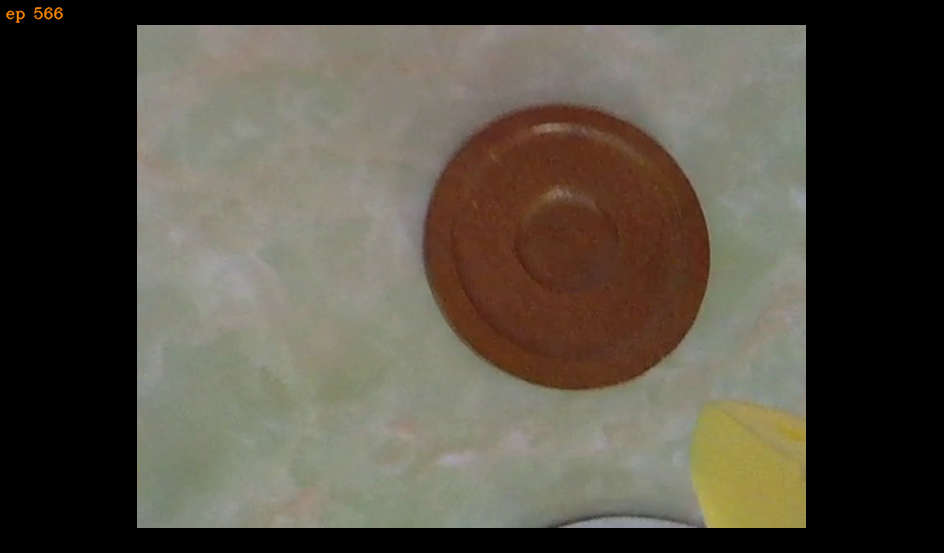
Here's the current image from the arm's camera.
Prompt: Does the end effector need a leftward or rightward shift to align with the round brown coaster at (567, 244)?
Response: right

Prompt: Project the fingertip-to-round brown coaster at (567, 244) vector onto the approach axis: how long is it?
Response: about 14.8 cm

